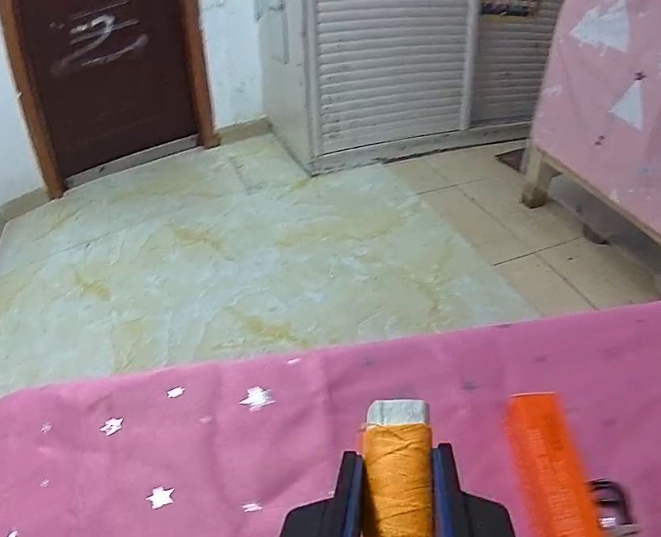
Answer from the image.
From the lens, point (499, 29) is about 1.9 m away.
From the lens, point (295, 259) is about 1.6 m away.
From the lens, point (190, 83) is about 2.2 m away.
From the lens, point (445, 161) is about 2.1 m away.
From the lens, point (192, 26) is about 2.0 m away.
